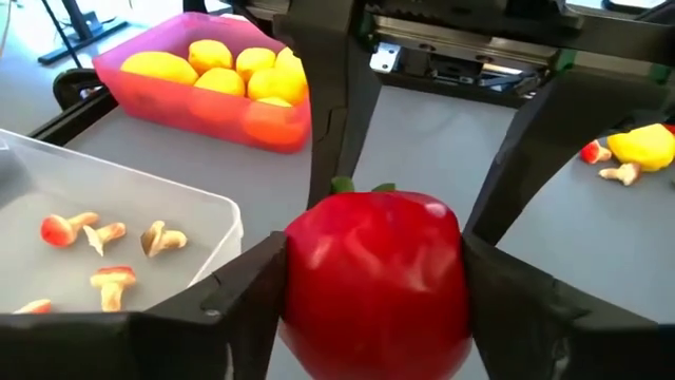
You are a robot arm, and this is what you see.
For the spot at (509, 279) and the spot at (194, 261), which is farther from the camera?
The spot at (194, 261)
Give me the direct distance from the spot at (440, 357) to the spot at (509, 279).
About 3.0 cm
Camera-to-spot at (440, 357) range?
About 8.9 cm
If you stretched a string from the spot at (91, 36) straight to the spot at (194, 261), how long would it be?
About 302.6 cm
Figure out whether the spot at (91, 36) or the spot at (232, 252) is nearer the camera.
The spot at (232, 252)
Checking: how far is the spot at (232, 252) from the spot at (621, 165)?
About 44.4 cm
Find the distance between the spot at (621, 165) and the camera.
About 39.9 cm
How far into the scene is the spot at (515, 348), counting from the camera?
About 7.4 cm
